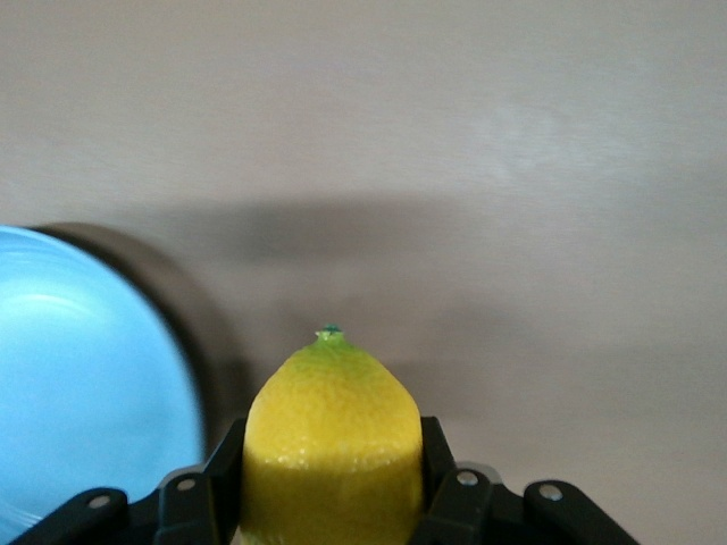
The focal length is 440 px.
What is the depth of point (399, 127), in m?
0.200
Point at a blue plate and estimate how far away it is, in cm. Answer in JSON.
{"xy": [102, 408], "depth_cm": 23.8}
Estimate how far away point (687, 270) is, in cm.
19.7
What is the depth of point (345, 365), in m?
0.139
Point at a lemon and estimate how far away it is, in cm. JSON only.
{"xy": [332, 451], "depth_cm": 11.5}
